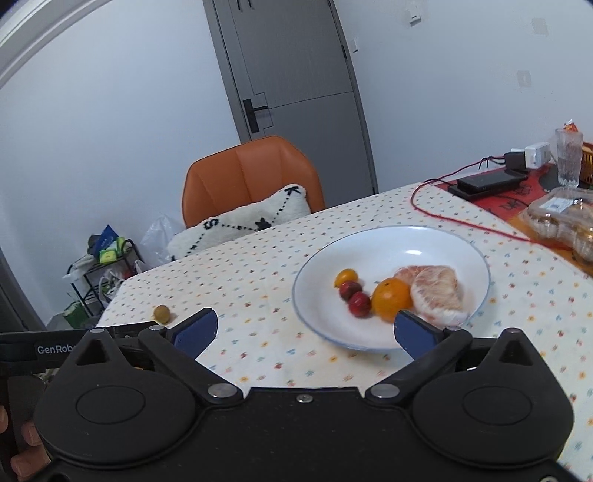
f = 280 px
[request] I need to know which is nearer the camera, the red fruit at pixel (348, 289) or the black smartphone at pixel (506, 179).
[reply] red fruit
